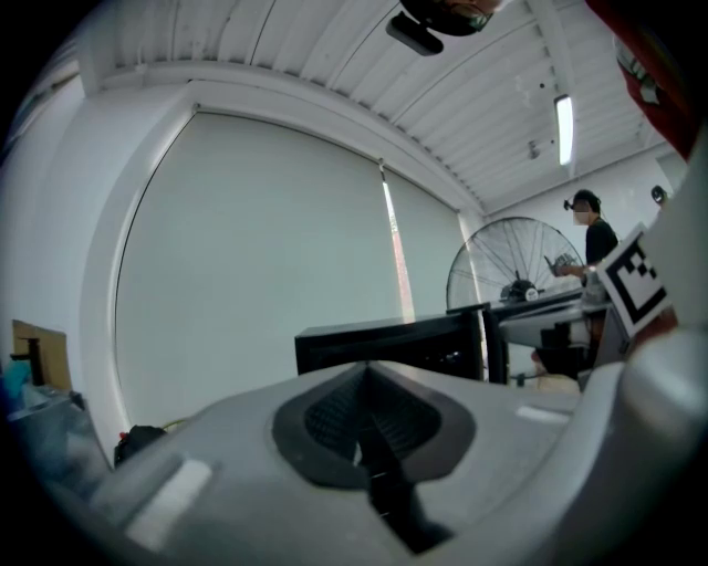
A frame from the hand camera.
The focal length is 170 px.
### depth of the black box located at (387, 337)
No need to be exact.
about 268 mm

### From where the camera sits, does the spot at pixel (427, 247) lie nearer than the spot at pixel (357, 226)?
nope

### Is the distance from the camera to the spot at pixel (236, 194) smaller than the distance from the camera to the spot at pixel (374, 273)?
yep

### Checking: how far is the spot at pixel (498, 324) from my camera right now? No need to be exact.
about 260 mm

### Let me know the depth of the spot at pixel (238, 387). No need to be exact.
about 593 mm

